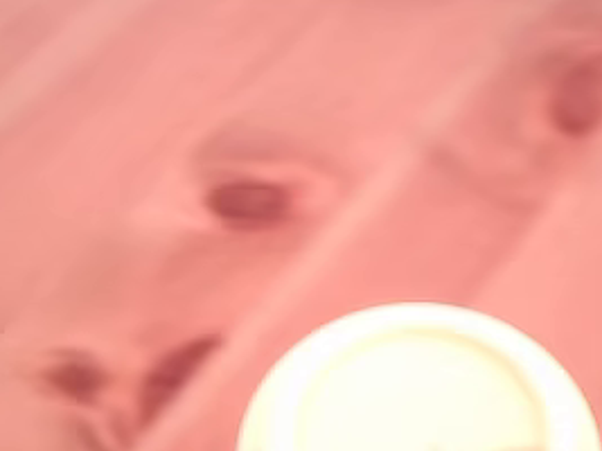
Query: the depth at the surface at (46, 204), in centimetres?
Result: 29 centimetres.
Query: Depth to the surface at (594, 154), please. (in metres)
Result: 0.30 metres.
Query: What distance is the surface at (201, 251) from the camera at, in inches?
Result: 11 inches.
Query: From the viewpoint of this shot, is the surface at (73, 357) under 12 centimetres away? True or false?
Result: False.
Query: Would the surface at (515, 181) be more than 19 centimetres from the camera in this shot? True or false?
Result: True.
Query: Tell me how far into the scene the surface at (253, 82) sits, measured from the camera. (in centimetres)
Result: 31 centimetres.
